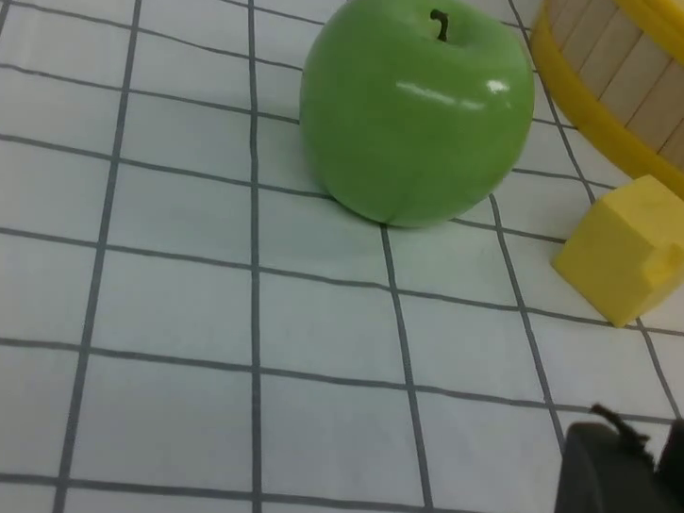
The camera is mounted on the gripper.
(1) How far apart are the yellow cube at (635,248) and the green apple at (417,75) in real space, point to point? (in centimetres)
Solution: 9.6 centimetres
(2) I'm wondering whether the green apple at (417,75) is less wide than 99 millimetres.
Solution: yes
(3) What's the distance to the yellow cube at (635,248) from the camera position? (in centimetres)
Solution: 28.8 centimetres
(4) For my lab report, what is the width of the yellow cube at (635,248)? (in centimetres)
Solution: 4.8 centimetres
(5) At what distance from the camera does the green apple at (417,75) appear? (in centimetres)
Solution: 26.3 centimetres
